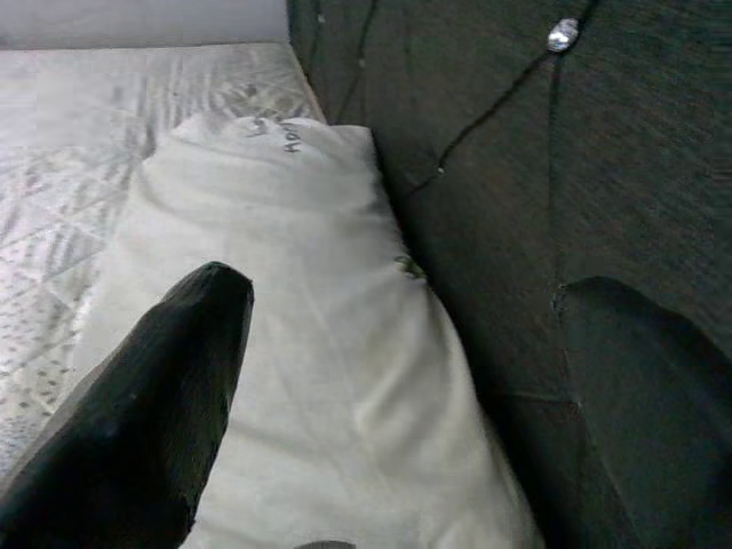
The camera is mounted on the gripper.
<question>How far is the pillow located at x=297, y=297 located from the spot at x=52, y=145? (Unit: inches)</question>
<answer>The straight-line distance between the pillow located at x=297, y=297 and the spot at x=52, y=145 is 27.8in.</answer>
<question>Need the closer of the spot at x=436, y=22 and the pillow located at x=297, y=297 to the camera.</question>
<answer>Weighing the spot at x=436, y=22 against the pillow located at x=297, y=297 for camera distance, the nearer is the pillow located at x=297, y=297.</answer>
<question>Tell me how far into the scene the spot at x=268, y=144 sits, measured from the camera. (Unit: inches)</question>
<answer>Looking through the camera, the spot at x=268, y=144 is about 20.6in away.</answer>
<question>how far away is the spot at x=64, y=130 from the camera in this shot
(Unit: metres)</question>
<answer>The camera is separated from the spot at x=64, y=130 by 0.832m.</answer>
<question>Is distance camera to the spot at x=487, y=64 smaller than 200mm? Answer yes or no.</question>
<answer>no</answer>
